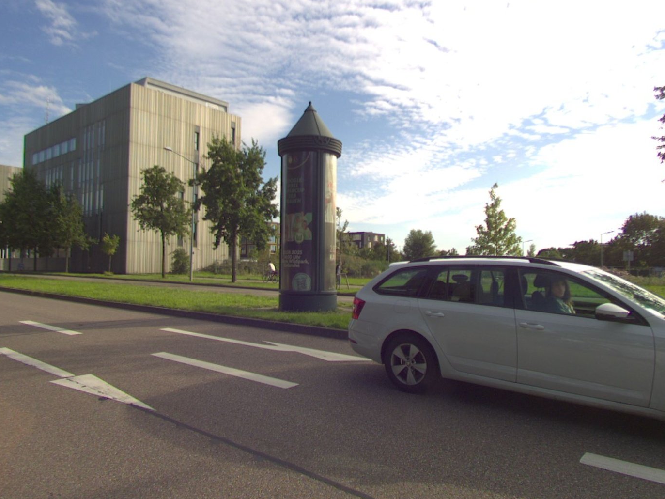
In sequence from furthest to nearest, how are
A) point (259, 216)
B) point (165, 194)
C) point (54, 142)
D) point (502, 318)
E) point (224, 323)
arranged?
point (54, 142) → point (165, 194) → point (259, 216) → point (224, 323) → point (502, 318)

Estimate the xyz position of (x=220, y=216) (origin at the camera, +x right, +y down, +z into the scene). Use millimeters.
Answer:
(-8243, -2341, 35098)

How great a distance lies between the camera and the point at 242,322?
418 inches

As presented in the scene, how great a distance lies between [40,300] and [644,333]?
18.8m

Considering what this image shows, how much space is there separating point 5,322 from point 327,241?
313 inches

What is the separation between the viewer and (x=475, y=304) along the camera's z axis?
532 centimetres

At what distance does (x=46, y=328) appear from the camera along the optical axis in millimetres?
10265

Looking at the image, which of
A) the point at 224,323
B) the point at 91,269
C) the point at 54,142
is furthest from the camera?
the point at 54,142

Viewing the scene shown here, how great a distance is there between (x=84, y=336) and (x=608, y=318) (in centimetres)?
875

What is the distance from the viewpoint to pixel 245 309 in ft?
42.1

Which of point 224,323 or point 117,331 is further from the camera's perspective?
point 224,323

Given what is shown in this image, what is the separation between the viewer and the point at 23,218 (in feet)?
186

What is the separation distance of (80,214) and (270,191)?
32.0 meters

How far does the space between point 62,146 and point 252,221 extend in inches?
2242

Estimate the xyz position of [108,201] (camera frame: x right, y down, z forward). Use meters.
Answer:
(-29.51, -6.12, 62.46)

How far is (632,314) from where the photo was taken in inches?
163

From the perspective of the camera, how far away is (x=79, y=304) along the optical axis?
15.7m

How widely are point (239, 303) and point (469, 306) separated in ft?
32.3

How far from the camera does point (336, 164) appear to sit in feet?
41.4

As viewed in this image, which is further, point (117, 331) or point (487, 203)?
point (487, 203)

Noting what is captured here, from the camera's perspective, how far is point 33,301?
56.2ft

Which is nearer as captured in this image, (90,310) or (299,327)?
(299,327)

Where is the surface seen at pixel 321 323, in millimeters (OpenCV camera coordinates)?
(-215, 1392, 9378)
